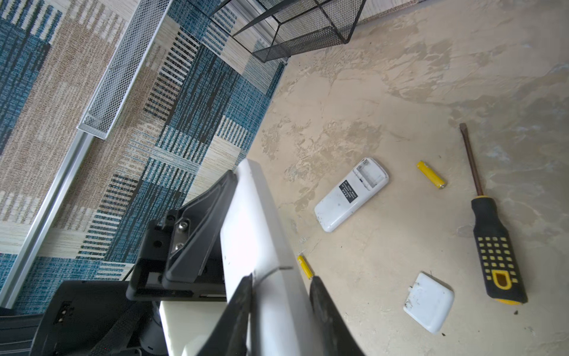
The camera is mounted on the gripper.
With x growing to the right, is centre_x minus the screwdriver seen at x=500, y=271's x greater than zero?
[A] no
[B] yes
A
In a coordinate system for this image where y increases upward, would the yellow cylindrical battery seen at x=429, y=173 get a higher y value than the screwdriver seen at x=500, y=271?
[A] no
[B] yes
B
